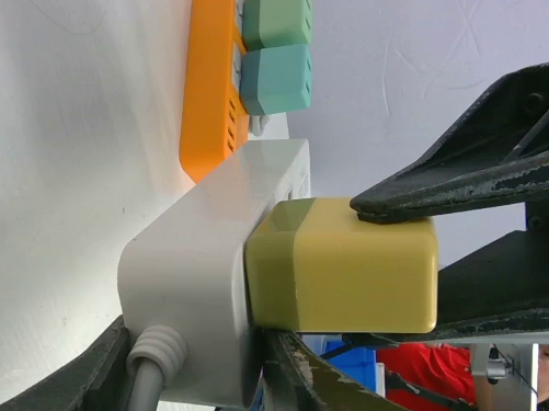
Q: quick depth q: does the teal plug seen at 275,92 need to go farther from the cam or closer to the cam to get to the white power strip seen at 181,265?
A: closer
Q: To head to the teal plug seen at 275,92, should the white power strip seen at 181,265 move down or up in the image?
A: up
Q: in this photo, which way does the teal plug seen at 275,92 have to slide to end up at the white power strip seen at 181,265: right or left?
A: left
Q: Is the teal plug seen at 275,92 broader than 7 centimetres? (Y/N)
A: N
